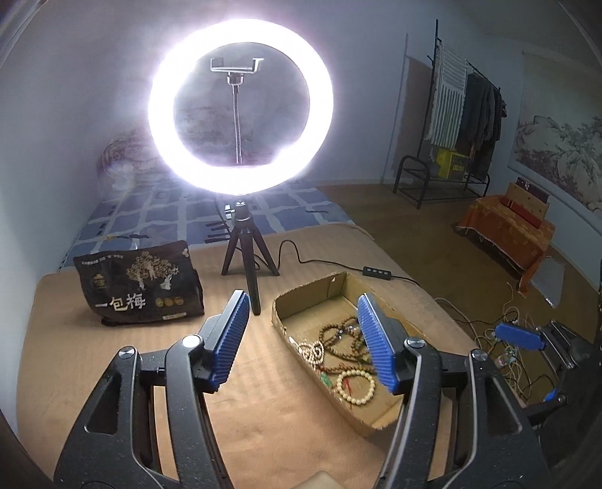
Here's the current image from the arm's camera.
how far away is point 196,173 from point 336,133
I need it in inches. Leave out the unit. 66.6
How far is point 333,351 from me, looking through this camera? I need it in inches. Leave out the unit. 13.6
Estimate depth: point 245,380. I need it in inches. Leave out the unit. 11.7
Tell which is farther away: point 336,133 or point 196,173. point 336,133
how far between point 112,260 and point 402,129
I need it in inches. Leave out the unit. 92.8
